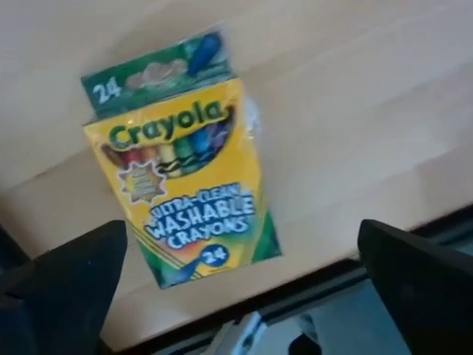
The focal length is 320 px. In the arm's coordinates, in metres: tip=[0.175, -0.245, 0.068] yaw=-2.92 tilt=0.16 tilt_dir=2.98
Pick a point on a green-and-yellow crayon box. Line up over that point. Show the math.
Green-and-yellow crayon box: at (174, 149)
Spot straight below the gripper: (218, 185)
Offset right in the image ≈ -0.019 m
Offset up in the image ≈ 0.019 m
Image right, in the arm's axes = (cos(yaw), sin(yaw)) = (cos(-2.92), sin(-2.92)) = (-0.976, -0.220)
Image up, in the arm's axes = (-sin(yaw), cos(yaw)) = (0.220, -0.976)
Move = offset right · image right + offset up · image up = -0.019 · (-0.976, -0.220) + 0.019 · (0.220, -0.976) = (0.023, -0.014) m
Goal = tip + move = (0.175, -0.245) + (0.023, -0.014) = (0.198, -0.259) m
Distance to move = √(0.023² + (-0.014)²) = 0.027 m
Already lined up (within 0.02 m)? 0.027 ≥ 0.02, so no
